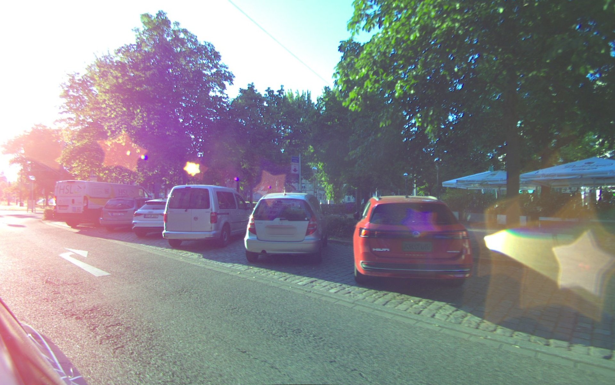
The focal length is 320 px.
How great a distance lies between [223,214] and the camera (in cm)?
947

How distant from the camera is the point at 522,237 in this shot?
7.48 meters

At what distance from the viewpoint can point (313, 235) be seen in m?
6.80

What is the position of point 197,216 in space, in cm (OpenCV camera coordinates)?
(-293, 68, 890)

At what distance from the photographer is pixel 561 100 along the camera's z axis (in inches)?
330

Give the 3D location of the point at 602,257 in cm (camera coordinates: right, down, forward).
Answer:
(600, 129, 641)

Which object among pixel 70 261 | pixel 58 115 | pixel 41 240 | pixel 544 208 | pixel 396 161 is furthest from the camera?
pixel 58 115

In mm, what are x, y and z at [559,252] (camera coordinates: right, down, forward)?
(6091, 1406, 7590)

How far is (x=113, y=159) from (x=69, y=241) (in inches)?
394

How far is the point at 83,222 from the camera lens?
15.5m

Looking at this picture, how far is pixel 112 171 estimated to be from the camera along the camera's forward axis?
24600 millimetres

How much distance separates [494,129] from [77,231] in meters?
17.9

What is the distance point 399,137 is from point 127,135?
13054 millimetres

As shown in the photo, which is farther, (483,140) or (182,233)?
(483,140)

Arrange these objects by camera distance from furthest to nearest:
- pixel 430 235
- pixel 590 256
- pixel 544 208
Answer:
pixel 544 208, pixel 590 256, pixel 430 235

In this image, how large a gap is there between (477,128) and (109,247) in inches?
494

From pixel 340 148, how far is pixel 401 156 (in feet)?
22.2

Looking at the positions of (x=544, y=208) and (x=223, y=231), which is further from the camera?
(x=544, y=208)

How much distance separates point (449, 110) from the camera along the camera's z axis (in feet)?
22.1

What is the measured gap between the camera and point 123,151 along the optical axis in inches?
688

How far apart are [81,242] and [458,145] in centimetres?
1304

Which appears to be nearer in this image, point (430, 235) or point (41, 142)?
point (430, 235)

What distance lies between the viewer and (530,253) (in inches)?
276
